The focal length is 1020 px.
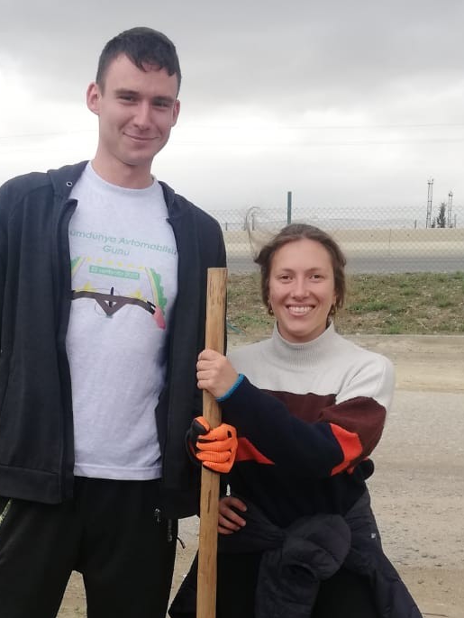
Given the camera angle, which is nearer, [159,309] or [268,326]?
[159,309]

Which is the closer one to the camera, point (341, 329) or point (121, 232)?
point (121, 232)

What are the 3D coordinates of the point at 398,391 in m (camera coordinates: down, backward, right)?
(0.92, -11.31, 1.84)

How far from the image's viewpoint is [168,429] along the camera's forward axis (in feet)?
8.23

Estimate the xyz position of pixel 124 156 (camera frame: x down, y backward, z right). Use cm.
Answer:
(-37, -258, -27)

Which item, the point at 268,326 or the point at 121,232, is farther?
the point at 268,326

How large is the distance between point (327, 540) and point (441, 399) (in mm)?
8679

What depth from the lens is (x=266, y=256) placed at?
271 centimetres

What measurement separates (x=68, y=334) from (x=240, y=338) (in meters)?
12.5

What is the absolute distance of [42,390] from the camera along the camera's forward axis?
7.99 feet

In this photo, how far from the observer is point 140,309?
2545 mm

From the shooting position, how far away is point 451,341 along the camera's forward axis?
15596 mm

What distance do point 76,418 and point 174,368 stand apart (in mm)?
273

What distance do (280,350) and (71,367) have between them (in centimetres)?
54

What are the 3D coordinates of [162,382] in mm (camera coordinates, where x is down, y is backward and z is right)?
(186, -2577, -176)

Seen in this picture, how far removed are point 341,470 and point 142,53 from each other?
3.66 ft

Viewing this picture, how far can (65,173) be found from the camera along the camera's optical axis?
260 centimetres

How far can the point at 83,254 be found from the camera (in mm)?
2538

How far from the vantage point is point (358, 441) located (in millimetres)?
2416

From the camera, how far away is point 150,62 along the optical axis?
101 inches

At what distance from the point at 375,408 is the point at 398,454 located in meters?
6.04
